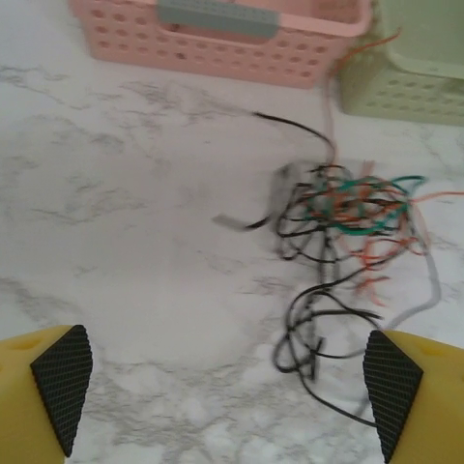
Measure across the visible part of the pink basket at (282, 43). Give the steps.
Real size ≈ 19.7 cm
Opposite edges: (88, 43), (350, 43)
Size in pixels = 350 - 88 = 262 px
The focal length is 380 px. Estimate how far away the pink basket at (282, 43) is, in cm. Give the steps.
Depth = focal length · real size / size in pixels = 380 · 19.7 / 262 = 28.6 cm
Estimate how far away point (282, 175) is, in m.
0.309
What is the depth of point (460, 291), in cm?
30.6
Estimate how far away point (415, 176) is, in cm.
32.5
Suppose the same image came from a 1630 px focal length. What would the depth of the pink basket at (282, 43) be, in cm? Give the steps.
Depth = focal length · real size / size in pixels = 1630 · 19.7 / 262 = 122.6 cm
